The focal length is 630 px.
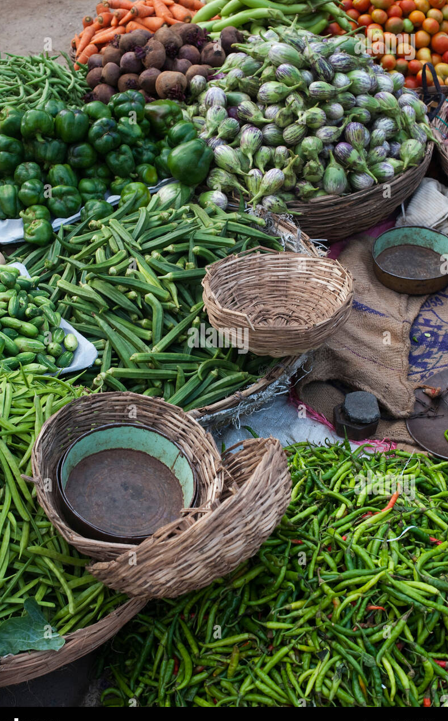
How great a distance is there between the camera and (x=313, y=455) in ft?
9.79

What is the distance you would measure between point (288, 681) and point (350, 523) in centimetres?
64

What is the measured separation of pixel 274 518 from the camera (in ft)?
6.51

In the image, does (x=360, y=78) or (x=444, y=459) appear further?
(x=360, y=78)

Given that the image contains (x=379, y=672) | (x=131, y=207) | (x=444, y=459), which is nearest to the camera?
(x=379, y=672)

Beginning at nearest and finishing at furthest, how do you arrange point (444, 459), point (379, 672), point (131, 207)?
point (379, 672) < point (444, 459) < point (131, 207)

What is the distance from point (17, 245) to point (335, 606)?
2.87 meters

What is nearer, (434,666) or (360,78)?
(434,666)

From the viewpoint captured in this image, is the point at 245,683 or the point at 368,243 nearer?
the point at 245,683

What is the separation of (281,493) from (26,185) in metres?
2.77

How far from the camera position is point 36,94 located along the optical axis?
4.42 m

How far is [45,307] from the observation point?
3189 mm

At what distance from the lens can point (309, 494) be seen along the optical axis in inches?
106

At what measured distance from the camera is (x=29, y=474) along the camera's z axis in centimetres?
228

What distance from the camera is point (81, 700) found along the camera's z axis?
2.41m

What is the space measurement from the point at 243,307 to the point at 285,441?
76 centimetres

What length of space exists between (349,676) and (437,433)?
1.74 meters

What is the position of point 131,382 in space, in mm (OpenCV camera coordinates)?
(-445, 108, 3050)

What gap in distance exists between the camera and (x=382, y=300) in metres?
4.18

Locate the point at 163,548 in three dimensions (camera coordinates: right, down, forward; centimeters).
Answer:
(-17, 53, 178)

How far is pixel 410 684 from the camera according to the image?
81.7 inches

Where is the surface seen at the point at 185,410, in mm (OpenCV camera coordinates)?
(-183, 235, 2966)

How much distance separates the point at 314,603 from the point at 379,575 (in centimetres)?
25
